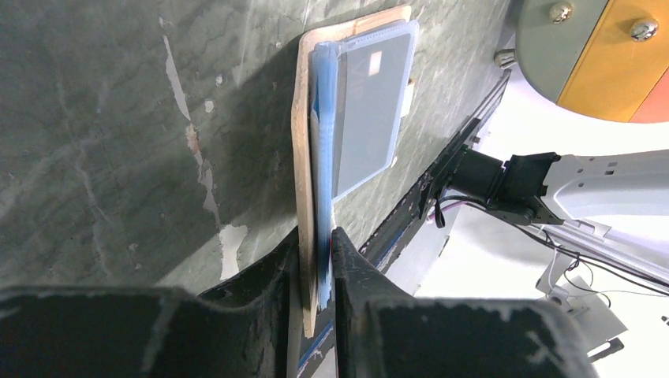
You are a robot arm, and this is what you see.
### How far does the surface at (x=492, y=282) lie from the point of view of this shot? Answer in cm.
Maybe 102.7 cm.

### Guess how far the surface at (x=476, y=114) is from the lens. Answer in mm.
532 mm from the camera.

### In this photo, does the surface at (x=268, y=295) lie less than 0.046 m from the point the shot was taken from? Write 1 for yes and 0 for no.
0

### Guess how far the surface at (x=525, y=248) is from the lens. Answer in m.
The depth is 1.041 m.

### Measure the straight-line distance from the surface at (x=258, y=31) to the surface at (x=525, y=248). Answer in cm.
The distance is about 113.5 cm.

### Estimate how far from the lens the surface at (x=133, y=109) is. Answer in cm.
Maybe 9.2 cm.

